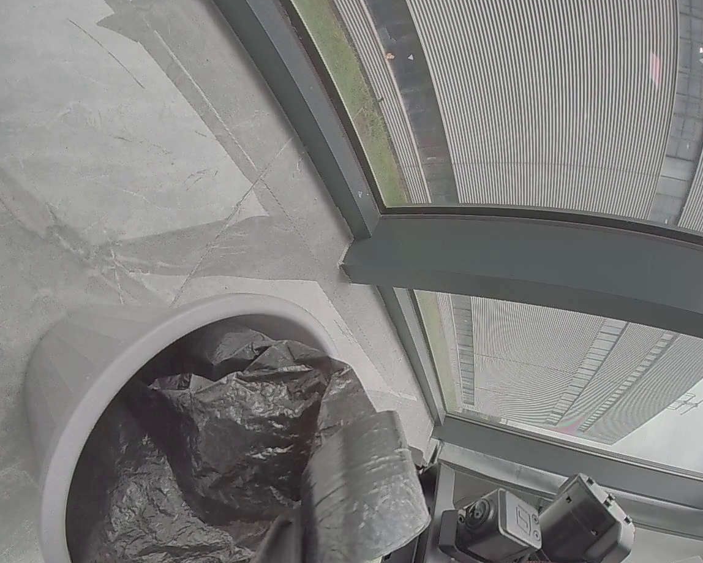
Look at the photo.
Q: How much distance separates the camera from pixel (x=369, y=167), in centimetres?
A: 64.8 cm
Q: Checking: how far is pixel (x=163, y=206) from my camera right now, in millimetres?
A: 336 mm
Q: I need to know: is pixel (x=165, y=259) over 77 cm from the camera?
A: no
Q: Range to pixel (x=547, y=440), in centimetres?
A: 148.5 cm
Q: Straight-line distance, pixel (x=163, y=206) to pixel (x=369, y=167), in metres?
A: 0.424 m
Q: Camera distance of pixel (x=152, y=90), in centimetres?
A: 30.8 cm
